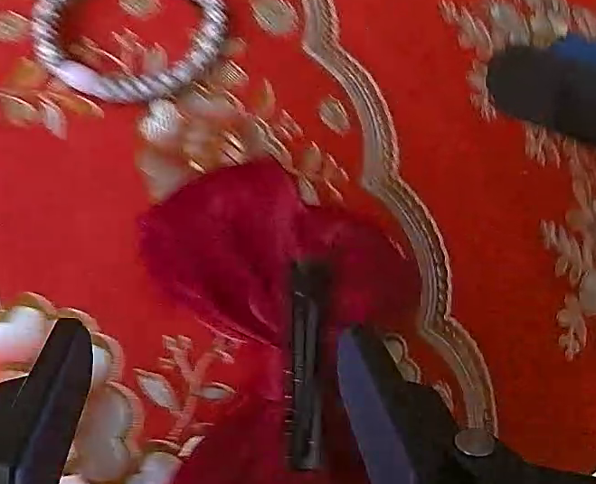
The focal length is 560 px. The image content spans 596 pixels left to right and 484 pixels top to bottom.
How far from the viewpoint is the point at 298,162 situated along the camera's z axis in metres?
0.177

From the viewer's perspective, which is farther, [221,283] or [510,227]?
[510,227]

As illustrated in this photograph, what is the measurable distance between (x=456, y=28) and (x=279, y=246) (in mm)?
139

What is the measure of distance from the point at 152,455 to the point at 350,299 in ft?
0.226

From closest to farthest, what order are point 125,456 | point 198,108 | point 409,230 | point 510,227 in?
point 125,456
point 198,108
point 409,230
point 510,227

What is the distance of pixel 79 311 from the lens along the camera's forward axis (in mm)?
141

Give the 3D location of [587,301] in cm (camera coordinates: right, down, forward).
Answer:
(12.7, 2.7, 22.0)

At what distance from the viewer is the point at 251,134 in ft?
0.566

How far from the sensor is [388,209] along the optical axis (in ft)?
0.614

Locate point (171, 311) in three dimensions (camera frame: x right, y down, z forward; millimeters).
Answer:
(-35, 19, 151)

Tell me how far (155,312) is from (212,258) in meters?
0.022

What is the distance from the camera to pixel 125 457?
0.138m

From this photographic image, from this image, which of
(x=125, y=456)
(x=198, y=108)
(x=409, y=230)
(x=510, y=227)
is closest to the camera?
(x=125, y=456)

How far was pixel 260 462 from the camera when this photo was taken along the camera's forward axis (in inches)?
5.40

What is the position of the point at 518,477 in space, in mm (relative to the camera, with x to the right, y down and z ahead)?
(34, 36, 75)

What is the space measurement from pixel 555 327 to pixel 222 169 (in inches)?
5.82

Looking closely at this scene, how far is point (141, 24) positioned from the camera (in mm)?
166

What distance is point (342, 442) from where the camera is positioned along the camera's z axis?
0.155 m

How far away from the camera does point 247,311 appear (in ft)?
0.485

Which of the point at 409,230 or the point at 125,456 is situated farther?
the point at 409,230

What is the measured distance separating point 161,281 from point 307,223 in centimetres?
4.3

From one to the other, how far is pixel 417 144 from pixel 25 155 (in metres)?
0.133
